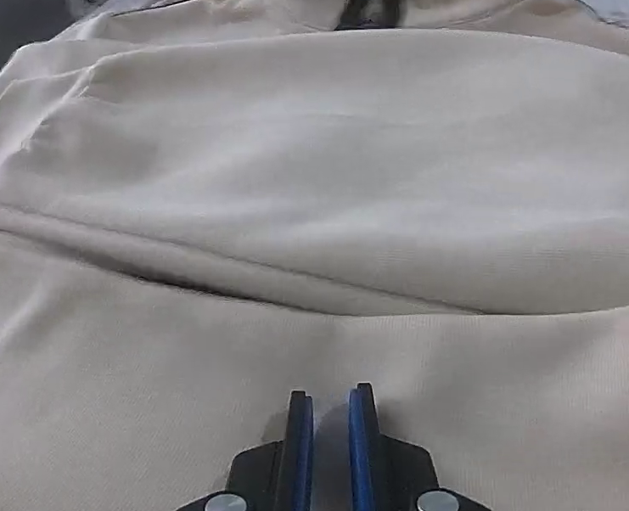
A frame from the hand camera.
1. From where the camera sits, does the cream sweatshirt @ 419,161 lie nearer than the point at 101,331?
No.
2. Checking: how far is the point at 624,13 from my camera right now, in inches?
12.8 in.
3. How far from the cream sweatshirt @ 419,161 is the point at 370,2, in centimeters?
18.0 cm.
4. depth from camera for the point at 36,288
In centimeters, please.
17.2 cm.
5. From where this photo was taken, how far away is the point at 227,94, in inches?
9.9 in.
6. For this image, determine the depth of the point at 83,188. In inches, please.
8.3 in.
